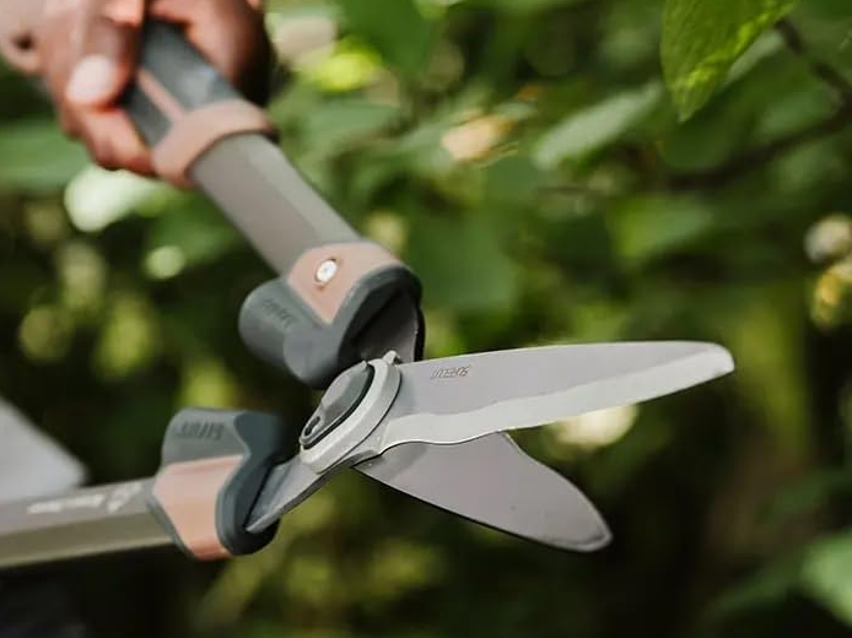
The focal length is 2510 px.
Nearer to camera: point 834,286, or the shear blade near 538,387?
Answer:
the shear blade near 538,387
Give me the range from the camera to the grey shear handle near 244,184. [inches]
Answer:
50.3in
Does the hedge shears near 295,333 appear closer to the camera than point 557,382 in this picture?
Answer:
no
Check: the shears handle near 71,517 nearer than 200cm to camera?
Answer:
yes
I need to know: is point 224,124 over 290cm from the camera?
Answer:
no
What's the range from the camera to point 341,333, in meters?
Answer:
1.149m
